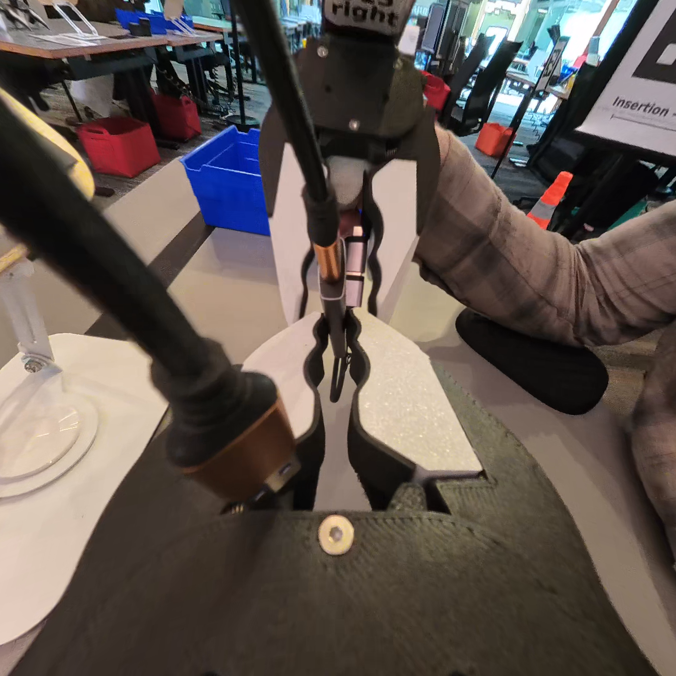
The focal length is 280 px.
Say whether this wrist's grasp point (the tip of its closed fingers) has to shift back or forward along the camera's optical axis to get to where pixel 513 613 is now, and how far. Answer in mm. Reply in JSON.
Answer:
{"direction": "back", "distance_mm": 102}

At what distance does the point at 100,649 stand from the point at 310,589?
0.092 feet

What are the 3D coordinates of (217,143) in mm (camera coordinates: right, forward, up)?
(-212, 498, 341)

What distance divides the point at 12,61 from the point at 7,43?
6.68 inches

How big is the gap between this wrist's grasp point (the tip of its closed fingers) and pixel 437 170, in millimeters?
99

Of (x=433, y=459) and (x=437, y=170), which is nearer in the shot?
(x=433, y=459)

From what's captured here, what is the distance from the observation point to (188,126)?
2724 mm

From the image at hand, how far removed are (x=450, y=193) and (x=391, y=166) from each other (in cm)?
12.2

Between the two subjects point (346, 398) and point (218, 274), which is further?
point (218, 274)

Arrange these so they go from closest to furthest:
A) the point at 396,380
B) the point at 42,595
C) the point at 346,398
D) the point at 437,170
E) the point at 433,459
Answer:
the point at 433,459, the point at 396,380, the point at 437,170, the point at 42,595, the point at 346,398

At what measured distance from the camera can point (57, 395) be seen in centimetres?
26.1

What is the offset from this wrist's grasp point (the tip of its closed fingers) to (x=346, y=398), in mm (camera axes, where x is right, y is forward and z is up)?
(9, 164, -76)

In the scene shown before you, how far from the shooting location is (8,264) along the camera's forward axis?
0.164 m

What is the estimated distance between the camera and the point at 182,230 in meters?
0.476

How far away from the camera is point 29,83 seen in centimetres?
171.9

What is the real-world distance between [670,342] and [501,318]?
0.147m

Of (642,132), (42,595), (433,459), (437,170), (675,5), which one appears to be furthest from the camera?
(642,132)

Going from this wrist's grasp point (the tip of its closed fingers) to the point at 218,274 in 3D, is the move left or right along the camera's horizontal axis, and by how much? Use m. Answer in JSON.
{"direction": "left", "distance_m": 0.174}

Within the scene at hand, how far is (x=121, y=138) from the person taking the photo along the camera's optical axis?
1.948m

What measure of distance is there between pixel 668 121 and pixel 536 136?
17.500 ft

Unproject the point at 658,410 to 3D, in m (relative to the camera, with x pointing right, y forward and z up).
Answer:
(0.310, 0.274, -0.070)

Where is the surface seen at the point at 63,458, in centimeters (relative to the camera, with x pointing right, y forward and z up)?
(-22.2, 22.9, -9.7)

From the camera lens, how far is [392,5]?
0.128 meters

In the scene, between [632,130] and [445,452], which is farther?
[632,130]

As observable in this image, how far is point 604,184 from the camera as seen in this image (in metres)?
0.534

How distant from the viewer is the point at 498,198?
0.267 meters
